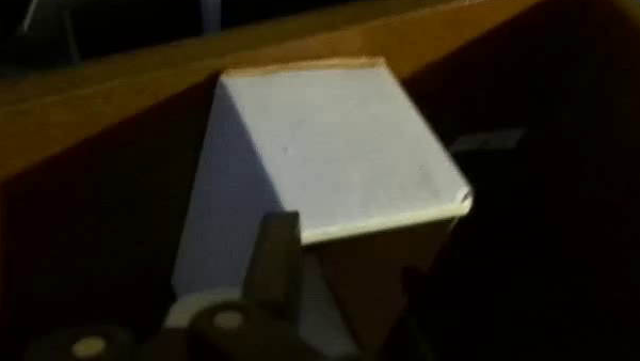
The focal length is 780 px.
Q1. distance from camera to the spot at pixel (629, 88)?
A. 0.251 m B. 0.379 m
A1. B. 0.379 m

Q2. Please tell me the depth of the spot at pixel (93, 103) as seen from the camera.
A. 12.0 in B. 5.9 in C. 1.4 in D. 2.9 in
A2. A. 12.0 in

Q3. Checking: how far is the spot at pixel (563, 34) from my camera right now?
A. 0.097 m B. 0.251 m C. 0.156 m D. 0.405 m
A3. D. 0.405 m

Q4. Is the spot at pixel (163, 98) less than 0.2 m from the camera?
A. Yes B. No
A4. B. No

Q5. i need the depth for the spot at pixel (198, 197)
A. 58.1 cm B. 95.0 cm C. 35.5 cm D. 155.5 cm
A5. C. 35.5 cm

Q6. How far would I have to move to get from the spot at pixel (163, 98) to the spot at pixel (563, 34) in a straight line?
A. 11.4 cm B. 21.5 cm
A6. B. 21.5 cm

